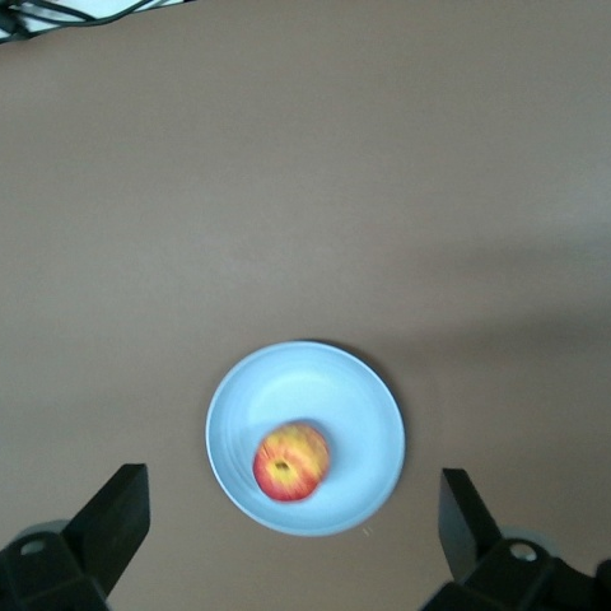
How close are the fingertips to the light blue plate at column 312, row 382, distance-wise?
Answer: 34.1 cm
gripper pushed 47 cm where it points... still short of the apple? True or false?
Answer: False
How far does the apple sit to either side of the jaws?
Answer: 2.1 cm left
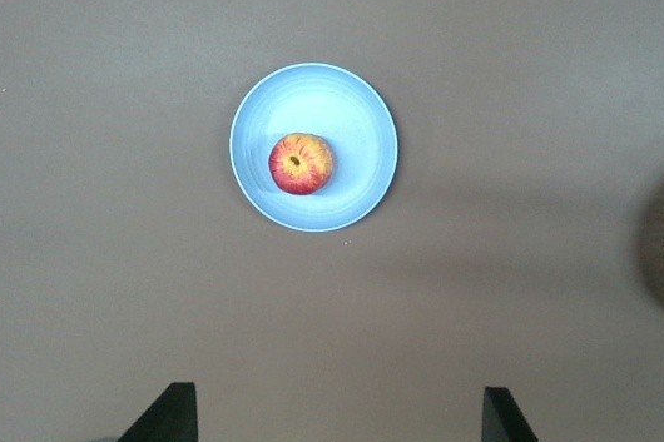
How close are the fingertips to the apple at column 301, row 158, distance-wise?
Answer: 40.9 cm
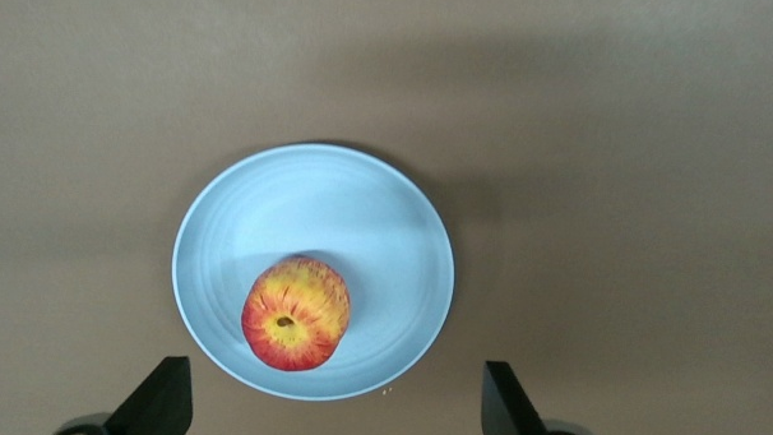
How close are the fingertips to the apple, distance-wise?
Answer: 15.7 cm
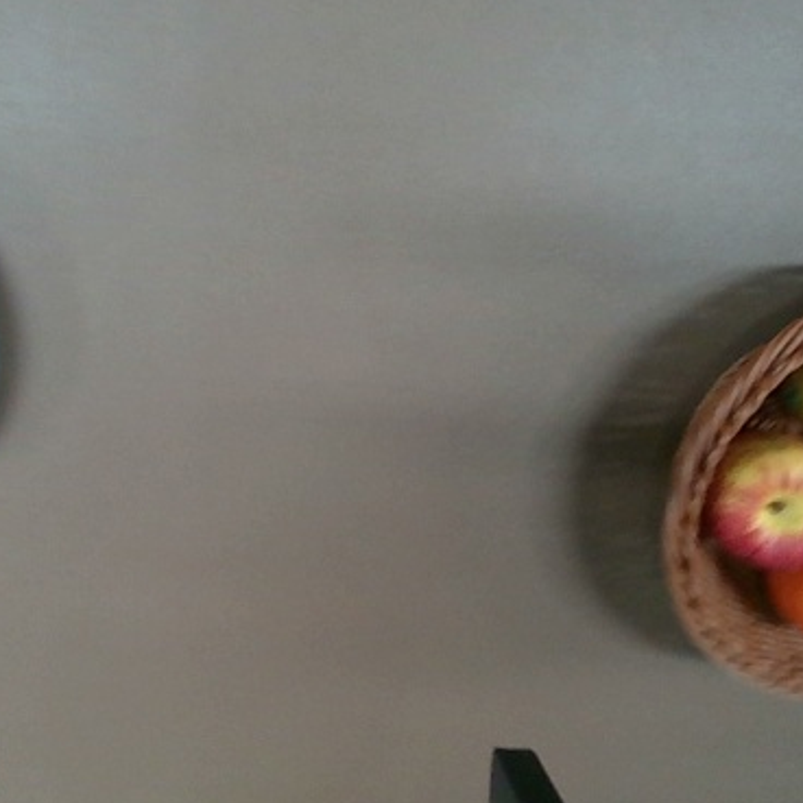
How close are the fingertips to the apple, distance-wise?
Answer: 37.0 cm
